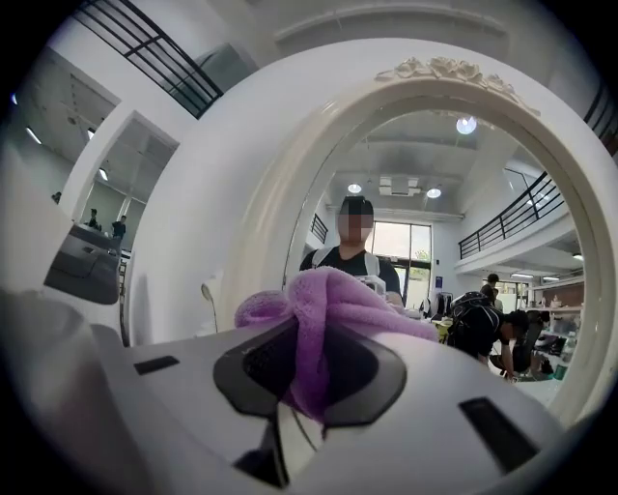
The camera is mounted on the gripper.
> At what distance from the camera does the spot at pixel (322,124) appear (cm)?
13.4 centimetres
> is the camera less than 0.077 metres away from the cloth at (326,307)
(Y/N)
N
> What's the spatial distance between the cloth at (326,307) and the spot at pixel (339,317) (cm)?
1.1 centimetres
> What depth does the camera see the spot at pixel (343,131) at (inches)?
6.0 inches
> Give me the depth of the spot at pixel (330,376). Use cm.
8.8 centimetres
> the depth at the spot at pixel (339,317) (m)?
0.095 metres
